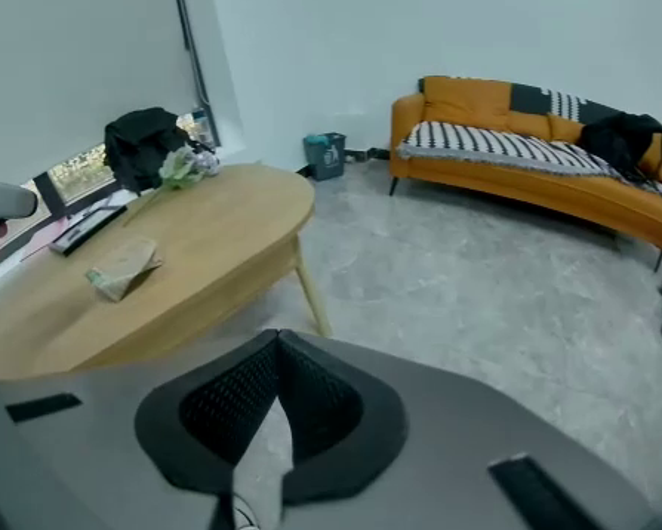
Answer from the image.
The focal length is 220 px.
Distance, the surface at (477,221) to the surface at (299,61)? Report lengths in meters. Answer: 1.36 meters.
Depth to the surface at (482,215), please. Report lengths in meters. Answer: 1.07 meters.
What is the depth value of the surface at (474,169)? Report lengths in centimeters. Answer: 89 centimeters.
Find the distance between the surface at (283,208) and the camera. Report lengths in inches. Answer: 14 inches.
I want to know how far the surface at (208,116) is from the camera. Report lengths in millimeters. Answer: 919 millimeters.
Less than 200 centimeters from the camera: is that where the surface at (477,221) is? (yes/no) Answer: Yes.
